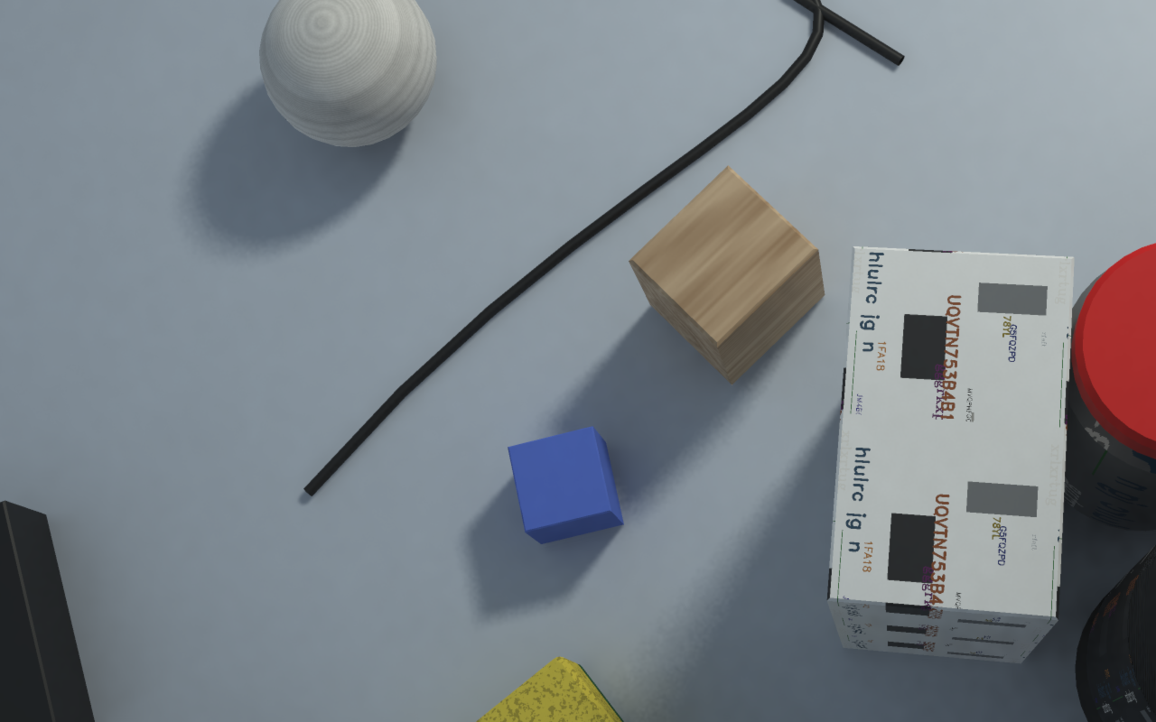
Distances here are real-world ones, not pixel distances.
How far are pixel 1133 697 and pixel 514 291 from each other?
28.6 centimetres

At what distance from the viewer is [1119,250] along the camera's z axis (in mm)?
661

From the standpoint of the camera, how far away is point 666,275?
0.625 meters

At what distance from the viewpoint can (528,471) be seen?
2.119 feet

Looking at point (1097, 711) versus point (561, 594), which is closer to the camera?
point (1097, 711)

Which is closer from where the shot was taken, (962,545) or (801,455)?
(962,545)

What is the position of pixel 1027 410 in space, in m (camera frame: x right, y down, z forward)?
(0.122, 0.013, 0.498)

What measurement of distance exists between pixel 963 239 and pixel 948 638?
0.554 ft

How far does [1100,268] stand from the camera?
66.0cm

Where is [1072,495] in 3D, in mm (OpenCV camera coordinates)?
(168, 46, 621)

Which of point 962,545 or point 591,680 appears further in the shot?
point 591,680

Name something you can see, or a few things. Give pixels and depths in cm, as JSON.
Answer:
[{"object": "cube", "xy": [565, 485], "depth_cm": 64.2}, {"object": "ball", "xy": [348, 67], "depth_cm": 66.1}]

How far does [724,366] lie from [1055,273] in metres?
0.162

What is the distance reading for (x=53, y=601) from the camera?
0.684 metres

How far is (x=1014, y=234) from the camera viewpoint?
668 mm

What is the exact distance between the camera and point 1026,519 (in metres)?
0.491

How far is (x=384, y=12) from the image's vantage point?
2.189 ft

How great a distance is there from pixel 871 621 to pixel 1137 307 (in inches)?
4.68
